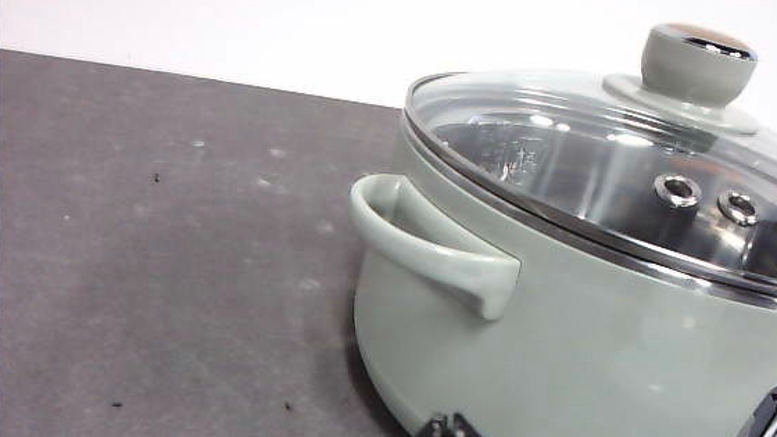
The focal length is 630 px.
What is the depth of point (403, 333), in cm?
26.9
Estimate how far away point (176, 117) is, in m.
0.582
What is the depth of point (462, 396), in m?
0.253
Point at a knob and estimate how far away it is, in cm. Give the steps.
Position in the image: (691, 64)
Edge pixels: (644, 48), (746, 82)
Size in pixels = sqrt((746 - 644)^2 + (82 - 48)^2) = 108 px
Physical size ≈ 4.4 cm
Distance = focal length * physical size / size in pixels = 630 * 4.4 / 108 = 25.7 cm
